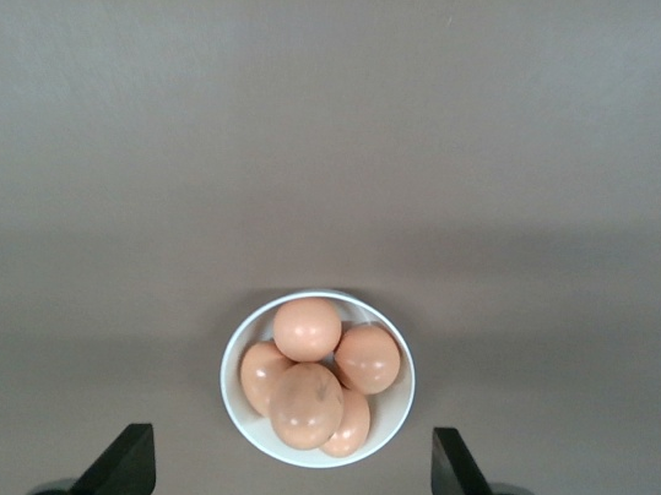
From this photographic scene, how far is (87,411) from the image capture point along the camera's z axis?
1.123 ft

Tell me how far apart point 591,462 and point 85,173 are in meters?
0.414

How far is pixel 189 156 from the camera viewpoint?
0.994ft

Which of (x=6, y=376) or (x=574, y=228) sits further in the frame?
(x=6, y=376)

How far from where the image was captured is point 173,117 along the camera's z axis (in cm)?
29.8

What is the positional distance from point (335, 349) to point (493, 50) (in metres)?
0.206

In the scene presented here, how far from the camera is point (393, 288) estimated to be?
32.1 cm

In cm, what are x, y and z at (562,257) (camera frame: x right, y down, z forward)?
(15.5, 0.7, 31.6)

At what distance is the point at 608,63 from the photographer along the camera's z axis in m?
0.290

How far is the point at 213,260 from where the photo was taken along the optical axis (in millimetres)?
317

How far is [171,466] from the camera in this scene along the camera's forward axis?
0.351 meters

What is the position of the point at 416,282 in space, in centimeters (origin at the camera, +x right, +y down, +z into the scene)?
(5.8, 2.4, 32.0)

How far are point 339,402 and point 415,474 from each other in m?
0.138

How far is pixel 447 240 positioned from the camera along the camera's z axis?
31.4 cm

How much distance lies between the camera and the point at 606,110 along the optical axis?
0.296 metres

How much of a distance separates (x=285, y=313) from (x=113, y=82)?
177 millimetres

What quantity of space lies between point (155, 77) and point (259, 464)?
0.280m

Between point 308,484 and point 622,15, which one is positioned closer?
point 622,15

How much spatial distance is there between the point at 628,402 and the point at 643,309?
7.1 centimetres

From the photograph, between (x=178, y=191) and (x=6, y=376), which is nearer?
(x=178, y=191)

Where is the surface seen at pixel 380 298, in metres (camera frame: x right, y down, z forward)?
(0.034, 0.035, 0.323)
